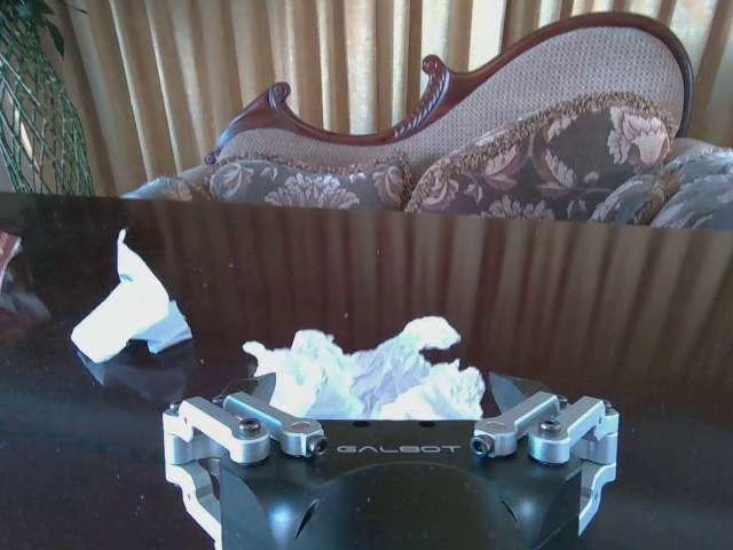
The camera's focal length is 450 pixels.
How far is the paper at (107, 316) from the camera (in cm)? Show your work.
Real span ≈ 6.3 cm
Edges: (72, 341), (158, 282)
Span in pixels = sqrt((158 - 72)^2 + (341 - 282)^2) = 104 px
Distance = focal length * real span / span in pixels = 450 * 6.3 / 104 = 27.3 cm
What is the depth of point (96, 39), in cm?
227.5
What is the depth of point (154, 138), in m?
2.441
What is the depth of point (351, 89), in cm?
212.5
